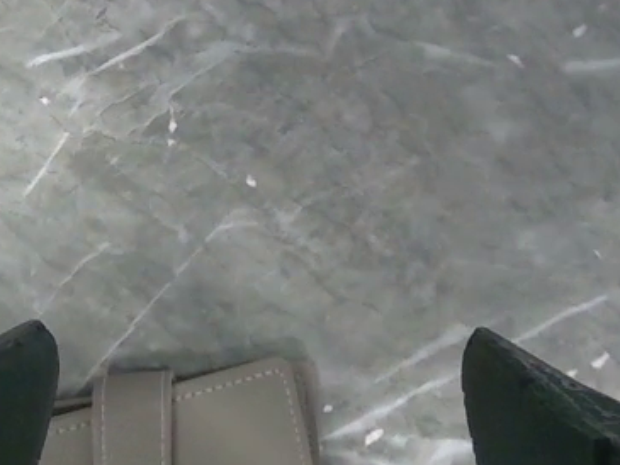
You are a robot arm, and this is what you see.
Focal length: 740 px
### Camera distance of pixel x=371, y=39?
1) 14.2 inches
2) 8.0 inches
2) 8.0 inches

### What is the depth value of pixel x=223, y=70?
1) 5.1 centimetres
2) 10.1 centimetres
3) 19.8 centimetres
3) 19.8 centimetres

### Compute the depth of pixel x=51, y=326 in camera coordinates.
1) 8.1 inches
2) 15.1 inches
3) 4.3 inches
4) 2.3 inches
1) 8.1 inches

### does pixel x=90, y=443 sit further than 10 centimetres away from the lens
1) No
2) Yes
2) Yes

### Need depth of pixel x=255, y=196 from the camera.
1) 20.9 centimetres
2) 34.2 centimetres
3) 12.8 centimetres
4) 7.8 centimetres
1) 20.9 centimetres

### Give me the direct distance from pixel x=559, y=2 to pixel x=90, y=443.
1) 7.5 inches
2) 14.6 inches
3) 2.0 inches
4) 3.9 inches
1) 7.5 inches

